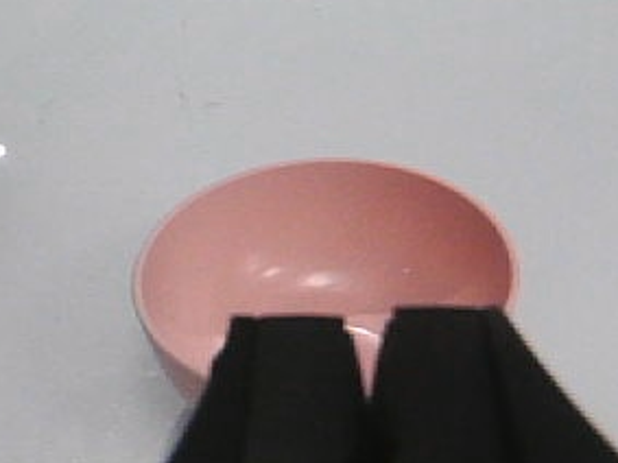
Depth comparison of the spot at pixel 418,241 and the spot at pixel 291,431: the farther is the spot at pixel 418,241.
Depth-wise, of the spot at pixel 40,121 and the spot at pixel 79,444, the nearer is the spot at pixel 79,444.
From where the picture was taken, the spot at pixel 350,267 is about 44 cm away.
The z-distance from the camera to the spot at pixel 156,247 is 39 cm.
The camera is separated from the spot at pixel 169,306 by 39 cm.
